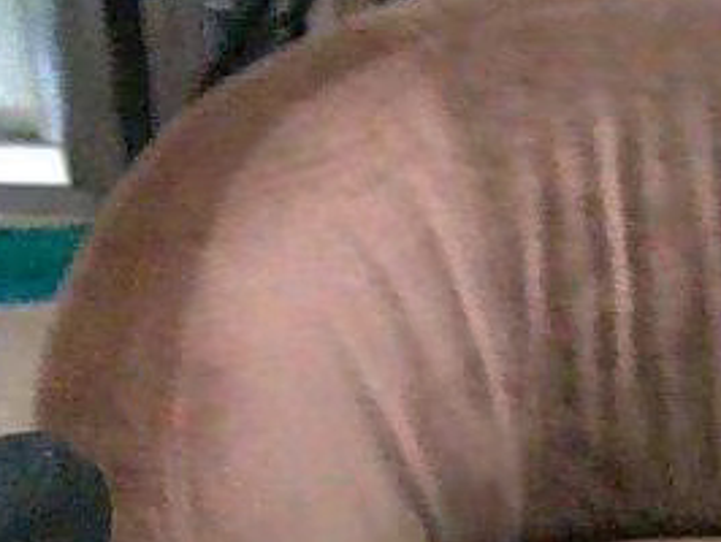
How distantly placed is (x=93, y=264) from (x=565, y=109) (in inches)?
12.31

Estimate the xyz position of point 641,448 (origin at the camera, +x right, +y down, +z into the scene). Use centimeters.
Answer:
(18.6, 11.7, 72.0)

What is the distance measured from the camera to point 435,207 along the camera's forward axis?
68.2 cm

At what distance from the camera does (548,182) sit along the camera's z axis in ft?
2.32

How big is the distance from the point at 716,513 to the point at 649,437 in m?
0.08

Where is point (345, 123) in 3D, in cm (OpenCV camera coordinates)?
(-0.8, -8.6, 67.3)

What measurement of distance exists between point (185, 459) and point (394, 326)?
168 mm

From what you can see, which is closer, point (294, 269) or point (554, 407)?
point (294, 269)

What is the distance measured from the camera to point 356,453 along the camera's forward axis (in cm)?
61.8

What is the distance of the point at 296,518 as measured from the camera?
57.2 centimetres

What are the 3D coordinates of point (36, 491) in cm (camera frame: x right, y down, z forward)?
(-2.5, 1.7, 8.5)

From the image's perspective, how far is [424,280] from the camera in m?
0.67

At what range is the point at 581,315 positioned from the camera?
2.315ft

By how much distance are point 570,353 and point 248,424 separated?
24.5 centimetres

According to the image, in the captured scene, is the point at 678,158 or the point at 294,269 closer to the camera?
the point at 294,269

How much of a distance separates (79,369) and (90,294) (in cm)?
4.8

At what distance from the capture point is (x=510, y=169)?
70.5 cm

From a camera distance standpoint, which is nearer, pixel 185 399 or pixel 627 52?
pixel 185 399

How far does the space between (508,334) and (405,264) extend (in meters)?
0.09

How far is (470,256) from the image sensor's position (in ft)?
2.25

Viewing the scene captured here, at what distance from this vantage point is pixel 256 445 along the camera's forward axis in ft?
1.82
